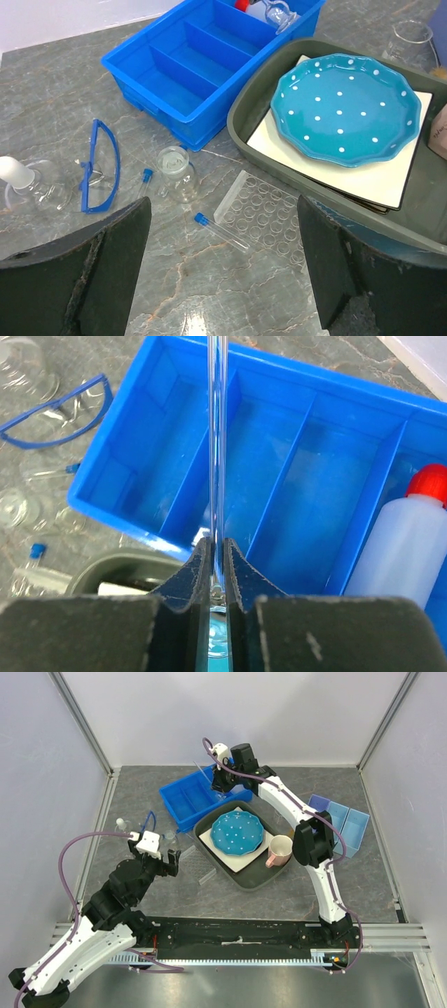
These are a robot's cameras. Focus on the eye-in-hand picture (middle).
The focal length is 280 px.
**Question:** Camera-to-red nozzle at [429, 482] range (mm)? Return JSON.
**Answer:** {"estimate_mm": 247}

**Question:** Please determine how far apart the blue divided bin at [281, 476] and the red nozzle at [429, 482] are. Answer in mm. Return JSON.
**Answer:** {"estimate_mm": 132}

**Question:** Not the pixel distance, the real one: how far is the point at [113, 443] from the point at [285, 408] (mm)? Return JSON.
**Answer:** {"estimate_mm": 185}

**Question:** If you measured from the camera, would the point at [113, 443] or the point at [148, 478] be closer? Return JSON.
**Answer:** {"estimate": "point at [113, 443]"}

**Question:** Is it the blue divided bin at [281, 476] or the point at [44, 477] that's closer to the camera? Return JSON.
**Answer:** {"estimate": "blue divided bin at [281, 476]"}

